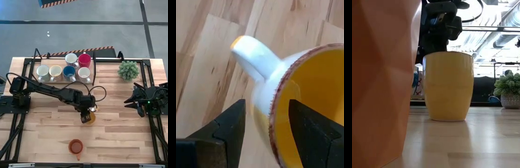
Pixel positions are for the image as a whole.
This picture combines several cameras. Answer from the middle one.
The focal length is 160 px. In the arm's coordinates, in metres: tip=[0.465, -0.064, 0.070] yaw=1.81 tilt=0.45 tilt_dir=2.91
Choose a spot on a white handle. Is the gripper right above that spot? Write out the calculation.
White handle: pixel (253, 52)
Where the gripper would land: (249, 98)
Offset right in the picture ≈ -0.013 m, after correcting for the viewing angle (in raw pixels, the point is right of the landing spot)
Offset up in the picture ≈ 0.035 m
Picture right, in the arm's axes = (cos(yaw), sin(yaw)) = (cos(1.81), sin(1.81)) = (-0.237, 0.972)
Picture up, in the arm's axes = (-sin(yaw), cos(yaw)) = (-0.972, -0.237)
Move = offset right × picture right + offset up × picture up = -0.013 × (-0.237, 0.972) + 0.035 × (-0.972, -0.237) = (-0.031, -0.021) m
New position = tip + move = (0.465, -0.064) + (-0.031, -0.021) = (0.434, -0.085) m
Length of the move = √((-0.031)² + (-0.021)²) = 0.037 m
Lined up (within 0.02 m)? 0.037 ≥ 0.02, so no
